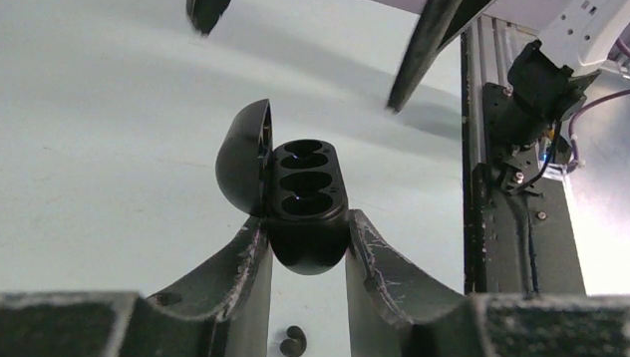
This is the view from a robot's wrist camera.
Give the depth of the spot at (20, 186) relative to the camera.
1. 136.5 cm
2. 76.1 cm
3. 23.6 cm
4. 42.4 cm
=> 4
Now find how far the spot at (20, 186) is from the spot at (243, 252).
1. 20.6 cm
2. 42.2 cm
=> 2
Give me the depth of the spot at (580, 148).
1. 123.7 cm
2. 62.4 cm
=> 2
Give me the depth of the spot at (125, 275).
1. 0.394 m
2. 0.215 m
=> 1
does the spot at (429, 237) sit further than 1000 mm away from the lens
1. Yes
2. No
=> 2
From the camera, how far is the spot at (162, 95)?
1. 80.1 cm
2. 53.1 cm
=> 2
